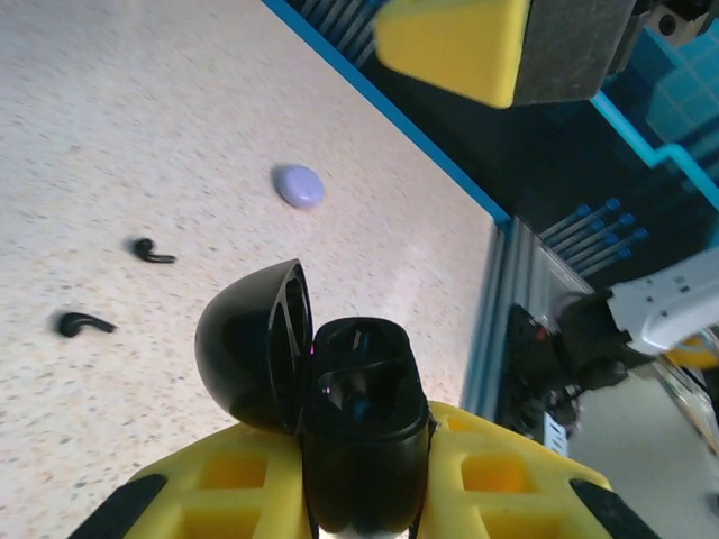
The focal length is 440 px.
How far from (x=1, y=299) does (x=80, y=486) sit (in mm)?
123

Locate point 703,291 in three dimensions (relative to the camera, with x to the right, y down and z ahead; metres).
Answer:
(0.294, 0.019, 0.369)

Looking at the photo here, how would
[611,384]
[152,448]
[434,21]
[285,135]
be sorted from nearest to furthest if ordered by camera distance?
[434,21], [152,448], [611,384], [285,135]

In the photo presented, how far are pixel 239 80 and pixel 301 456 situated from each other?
51.1cm

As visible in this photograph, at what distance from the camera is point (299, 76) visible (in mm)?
572

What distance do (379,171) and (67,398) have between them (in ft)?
1.41

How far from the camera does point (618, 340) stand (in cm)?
41.4

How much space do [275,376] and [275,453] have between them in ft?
0.04

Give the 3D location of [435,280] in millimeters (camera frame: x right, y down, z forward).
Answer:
(93, 14, 535)

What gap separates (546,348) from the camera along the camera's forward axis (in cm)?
50.0

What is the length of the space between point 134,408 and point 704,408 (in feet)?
3.28

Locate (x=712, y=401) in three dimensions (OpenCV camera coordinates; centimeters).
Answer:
(71.4, 26.8, 87.4)

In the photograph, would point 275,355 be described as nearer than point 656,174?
Yes

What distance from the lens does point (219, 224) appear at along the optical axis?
1.268ft

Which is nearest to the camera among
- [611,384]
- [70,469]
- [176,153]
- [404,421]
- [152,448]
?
[404,421]

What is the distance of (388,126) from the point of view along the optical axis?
0.65 meters

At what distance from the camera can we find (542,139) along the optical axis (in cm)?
67.2

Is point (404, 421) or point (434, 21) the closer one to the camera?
point (404, 421)

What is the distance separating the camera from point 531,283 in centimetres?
67.5

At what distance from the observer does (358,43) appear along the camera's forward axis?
669 mm

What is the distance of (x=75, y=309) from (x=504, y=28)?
0.30m

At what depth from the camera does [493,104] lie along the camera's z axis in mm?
120

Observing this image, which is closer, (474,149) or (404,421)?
(404,421)
